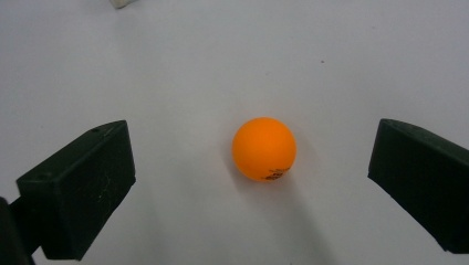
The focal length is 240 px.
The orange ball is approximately 0.037 metres in width.
